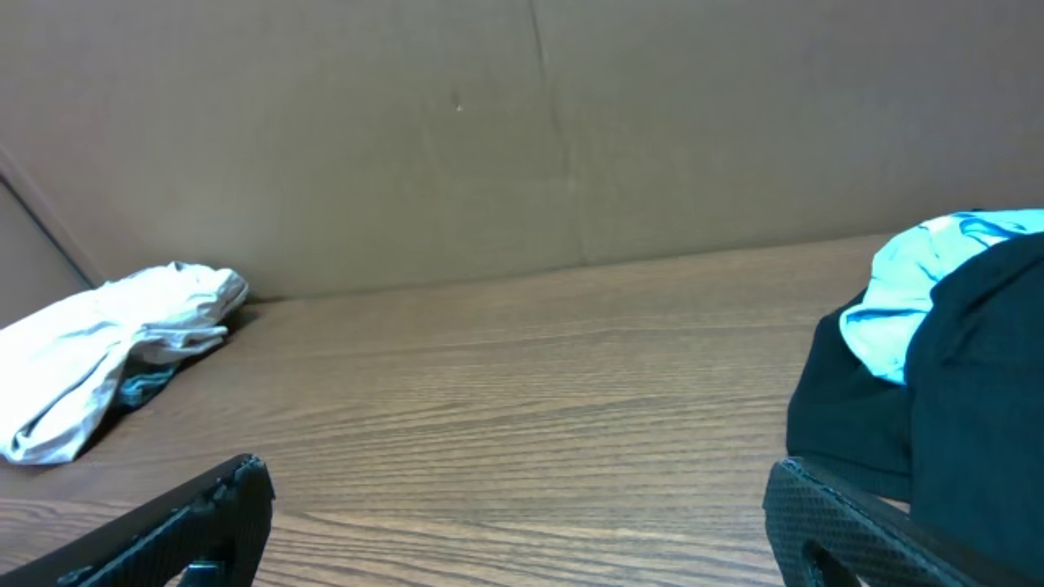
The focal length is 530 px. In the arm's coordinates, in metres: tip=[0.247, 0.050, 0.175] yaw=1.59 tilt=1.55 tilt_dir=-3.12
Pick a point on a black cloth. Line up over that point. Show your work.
Black cloth: pixel (963, 375)
Spot straight below the gripper: below the picture
Error right in the picture ≈ 0.234 m
Error up in the picture ≈ 0.191 m
Picture right, in the arm's axes = (cos(yaw), sin(yaw)) = (cos(1.59), sin(1.59)) = (-0.019, 1.000)
Picture up, in the arm's axes = (-sin(yaw), cos(yaw)) = (-1.000, -0.019)
Move = error right × picture right + error up × picture up = 0.234 × (-0.019, 1.000) + 0.191 × (-1.000, -0.019) = (-0.195, 0.230) m
Goal = tip + move = (0.247, 0.050) + (-0.195, 0.230) = (0.052, 0.280) m
Distance to move = √((-0.195)² + 0.230²) = 0.302 m
Lined up already (within 0.02 m)? 0.302 ≥ 0.02, so no
